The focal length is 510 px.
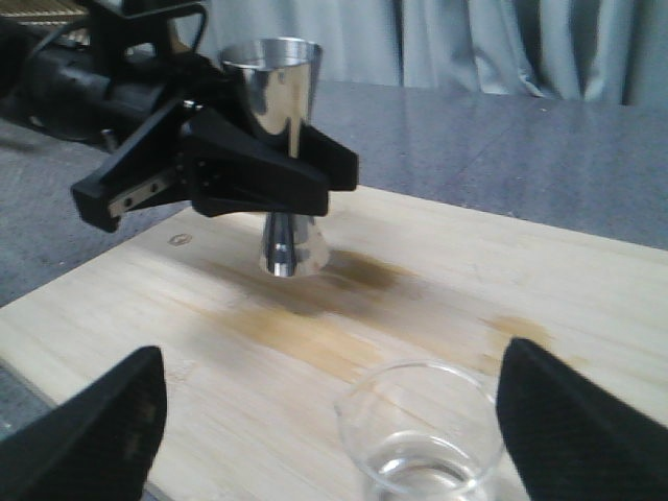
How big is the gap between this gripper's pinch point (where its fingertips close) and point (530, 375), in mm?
41

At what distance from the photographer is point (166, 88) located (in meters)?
0.260

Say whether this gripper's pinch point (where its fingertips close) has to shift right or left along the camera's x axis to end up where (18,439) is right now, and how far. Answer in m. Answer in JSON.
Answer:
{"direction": "left", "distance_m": 0.048}

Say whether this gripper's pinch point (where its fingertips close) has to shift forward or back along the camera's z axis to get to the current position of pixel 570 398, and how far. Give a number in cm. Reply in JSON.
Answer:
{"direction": "back", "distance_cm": 3.0}

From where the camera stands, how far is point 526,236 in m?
0.344

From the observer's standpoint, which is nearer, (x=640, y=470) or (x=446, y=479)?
(x=640, y=470)

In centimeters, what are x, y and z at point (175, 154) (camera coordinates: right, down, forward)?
(-8.1, -4.2, 25.7)

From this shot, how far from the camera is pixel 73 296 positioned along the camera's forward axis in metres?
0.345

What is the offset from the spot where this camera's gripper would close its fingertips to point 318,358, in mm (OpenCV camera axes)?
(-11, 30, 150)

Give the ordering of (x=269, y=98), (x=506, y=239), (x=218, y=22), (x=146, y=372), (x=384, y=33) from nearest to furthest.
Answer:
1. (x=146, y=372)
2. (x=269, y=98)
3. (x=506, y=239)
4. (x=384, y=33)
5. (x=218, y=22)

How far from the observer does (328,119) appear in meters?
0.660

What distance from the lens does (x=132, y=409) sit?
9.5 cm

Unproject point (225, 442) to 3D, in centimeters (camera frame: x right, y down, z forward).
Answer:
(-5.0, 9.0, 22.9)

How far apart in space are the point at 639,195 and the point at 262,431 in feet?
1.153

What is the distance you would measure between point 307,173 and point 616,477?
0.185 m

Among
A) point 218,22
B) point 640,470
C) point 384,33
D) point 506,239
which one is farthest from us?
point 218,22

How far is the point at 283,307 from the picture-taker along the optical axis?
12.16 inches

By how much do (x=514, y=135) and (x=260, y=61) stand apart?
0.376 m

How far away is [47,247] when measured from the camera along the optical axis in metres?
0.440

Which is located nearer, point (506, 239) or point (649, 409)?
point (649, 409)

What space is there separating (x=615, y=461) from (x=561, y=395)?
0.017m

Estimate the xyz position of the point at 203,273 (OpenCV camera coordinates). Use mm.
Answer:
(-93, 24, 351)

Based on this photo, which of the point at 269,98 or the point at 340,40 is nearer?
the point at 269,98

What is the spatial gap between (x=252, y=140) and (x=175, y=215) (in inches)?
8.30

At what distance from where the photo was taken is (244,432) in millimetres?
232

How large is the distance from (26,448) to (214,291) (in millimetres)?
260

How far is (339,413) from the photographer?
0.232 metres
